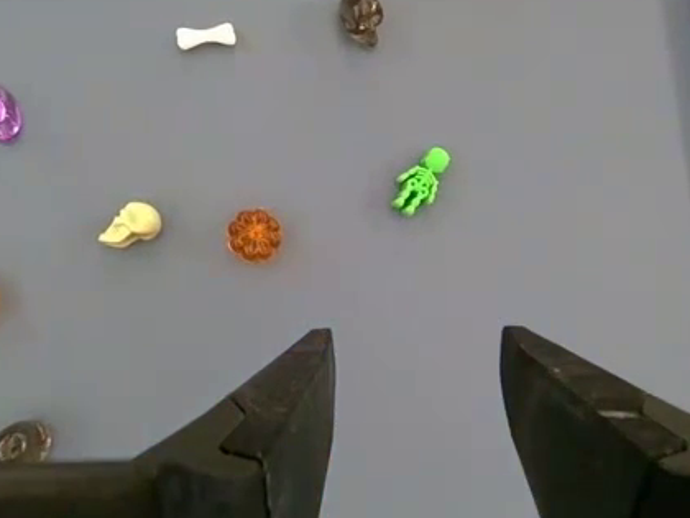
**What would the coordinates of the green skeleton be in the camera's reference frame (x right, y up, z forward), in cm?**
[2.4, 3.9, 24.7]

**Estimate the offset from the camera to the ribbed orange pumpkin in cm, expressed along x right, y up, z forward.**
[-4.8, 1.4, 23.1]

